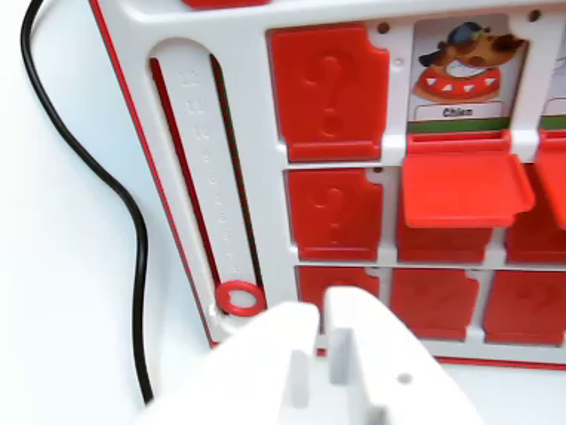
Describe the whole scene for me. A red and white plastic game board lies on a pale surface, with most of its red doors closed and marked with question marks. A black cable curves along the left side. A pale, blurry gripper reaches in from the bottom of the view.
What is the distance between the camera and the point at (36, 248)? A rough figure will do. 235mm
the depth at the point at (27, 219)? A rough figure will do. 237mm
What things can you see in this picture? I can see a red and white game board with flip-up doors, a picture card, a red ring on a slider track, a black cable and the white gripper.
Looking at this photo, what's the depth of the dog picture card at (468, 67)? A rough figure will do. 127mm
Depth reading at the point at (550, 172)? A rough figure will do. 125mm
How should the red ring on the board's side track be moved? Grip the ring lightly and slide it along the slot rather than pulling it up off the board.
